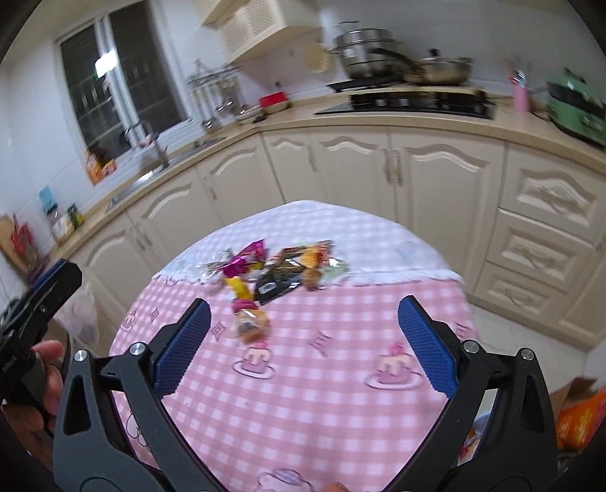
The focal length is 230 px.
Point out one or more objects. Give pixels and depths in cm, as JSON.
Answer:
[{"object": "wrappers", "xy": [273, 273], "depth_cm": 32.7}]

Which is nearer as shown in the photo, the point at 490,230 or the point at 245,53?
the point at 490,230

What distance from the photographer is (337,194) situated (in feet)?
3.637

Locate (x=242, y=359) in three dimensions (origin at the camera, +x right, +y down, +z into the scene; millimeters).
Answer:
(-73, 149, 241)

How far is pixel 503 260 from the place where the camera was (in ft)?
1.989

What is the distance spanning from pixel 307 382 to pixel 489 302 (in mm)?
968

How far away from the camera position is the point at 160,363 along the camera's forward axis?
0.206 ft

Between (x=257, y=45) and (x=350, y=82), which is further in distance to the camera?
(x=257, y=45)

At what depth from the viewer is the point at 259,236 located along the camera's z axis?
0.440 meters

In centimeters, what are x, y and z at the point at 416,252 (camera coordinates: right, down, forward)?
(15.5, 2.6, 29.8)

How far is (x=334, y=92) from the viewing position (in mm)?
923

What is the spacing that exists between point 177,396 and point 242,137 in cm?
125.9

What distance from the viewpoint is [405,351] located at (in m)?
0.200

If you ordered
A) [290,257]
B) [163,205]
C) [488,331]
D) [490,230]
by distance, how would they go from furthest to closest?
1. [163,205]
2. [488,331]
3. [490,230]
4. [290,257]

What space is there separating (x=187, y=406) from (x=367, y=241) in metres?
0.339

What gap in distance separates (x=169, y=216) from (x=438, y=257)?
116.9cm

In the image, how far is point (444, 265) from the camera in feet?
0.877

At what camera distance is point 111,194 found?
1.189 meters
